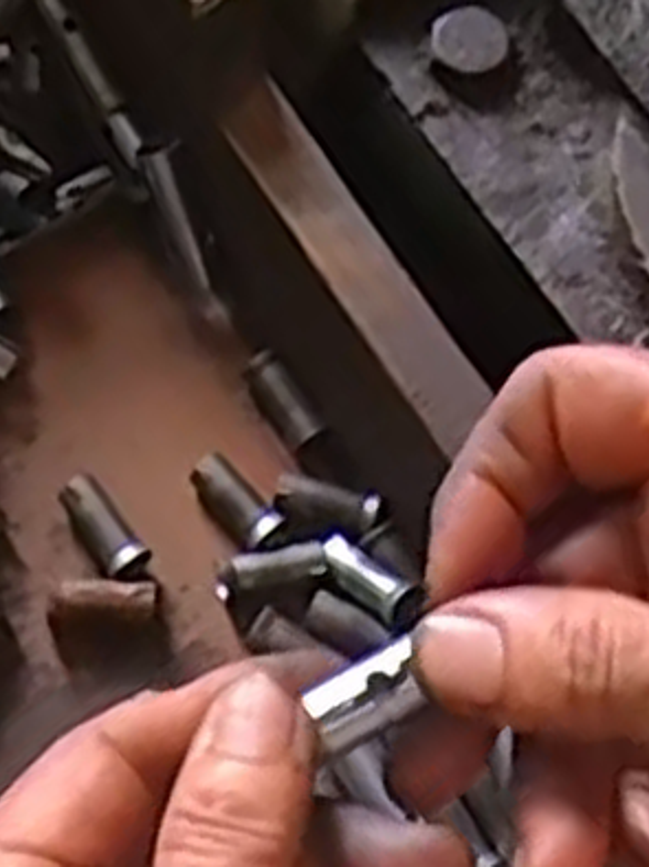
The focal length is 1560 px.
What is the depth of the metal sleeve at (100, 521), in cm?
36.2
